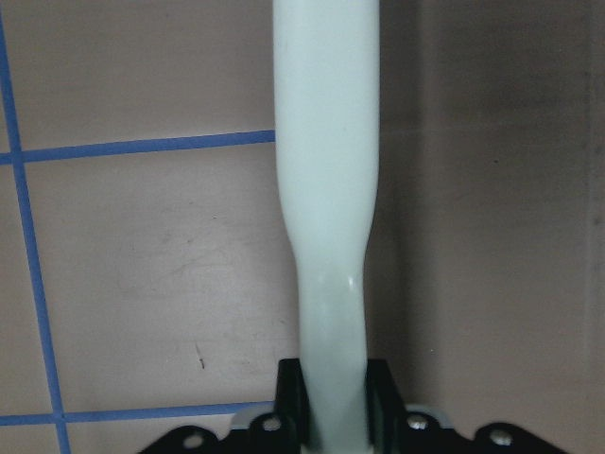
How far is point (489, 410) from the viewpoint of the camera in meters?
0.392

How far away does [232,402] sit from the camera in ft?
1.301

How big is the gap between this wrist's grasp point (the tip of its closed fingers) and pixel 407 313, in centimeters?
23.5

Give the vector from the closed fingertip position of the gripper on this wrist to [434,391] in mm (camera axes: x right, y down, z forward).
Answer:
(103, 87, 231)

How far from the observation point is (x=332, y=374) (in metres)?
0.142

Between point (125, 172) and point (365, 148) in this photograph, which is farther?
point (125, 172)

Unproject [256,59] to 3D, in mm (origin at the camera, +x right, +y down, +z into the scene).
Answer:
(-39, -137, 355)

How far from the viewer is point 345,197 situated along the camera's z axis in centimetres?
14.3

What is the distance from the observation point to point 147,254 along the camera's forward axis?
379 mm

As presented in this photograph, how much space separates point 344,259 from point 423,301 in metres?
0.256

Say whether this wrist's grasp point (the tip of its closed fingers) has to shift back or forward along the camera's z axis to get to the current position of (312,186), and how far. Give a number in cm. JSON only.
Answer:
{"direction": "back", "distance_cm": 1.8}

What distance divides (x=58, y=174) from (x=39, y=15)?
0.421 ft

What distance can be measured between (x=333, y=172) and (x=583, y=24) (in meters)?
0.329

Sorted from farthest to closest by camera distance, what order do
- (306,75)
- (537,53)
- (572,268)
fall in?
(572,268) → (537,53) → (306,75)

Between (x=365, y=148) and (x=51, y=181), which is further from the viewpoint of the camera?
(x=51, y=181)

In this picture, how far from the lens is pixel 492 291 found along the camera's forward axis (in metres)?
0.377

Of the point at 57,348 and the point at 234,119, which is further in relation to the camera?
the point at 57,348

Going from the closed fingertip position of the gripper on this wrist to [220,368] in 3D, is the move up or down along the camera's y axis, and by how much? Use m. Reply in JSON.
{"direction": "down", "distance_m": 0.067}

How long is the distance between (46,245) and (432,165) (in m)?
0.337

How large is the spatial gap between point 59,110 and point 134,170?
3.10 inches

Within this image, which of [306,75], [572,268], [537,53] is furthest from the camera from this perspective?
[572,268]

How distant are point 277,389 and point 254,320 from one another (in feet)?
0.848

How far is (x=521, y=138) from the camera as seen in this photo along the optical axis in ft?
1.179

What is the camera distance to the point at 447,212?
369 millimetres

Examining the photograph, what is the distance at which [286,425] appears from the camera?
4.45 inches

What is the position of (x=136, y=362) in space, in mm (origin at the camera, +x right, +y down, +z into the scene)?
(-151, 120, 393)

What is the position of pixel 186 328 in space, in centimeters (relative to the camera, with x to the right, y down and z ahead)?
(-10.5, 8.8, 38.8)
